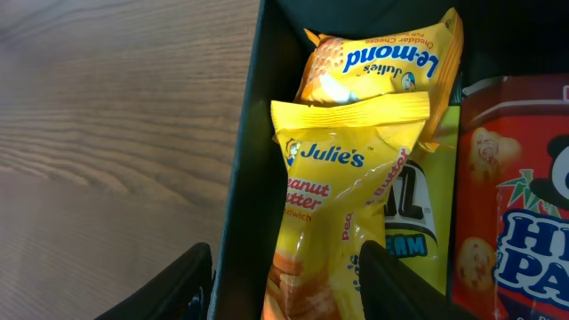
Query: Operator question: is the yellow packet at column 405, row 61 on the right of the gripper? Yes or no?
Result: yes
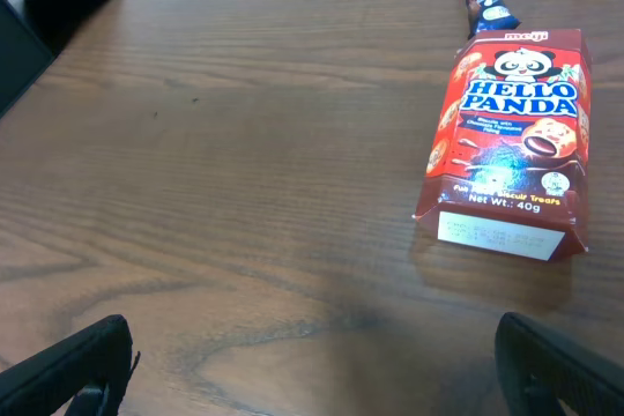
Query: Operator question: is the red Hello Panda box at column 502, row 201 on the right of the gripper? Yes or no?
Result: yes
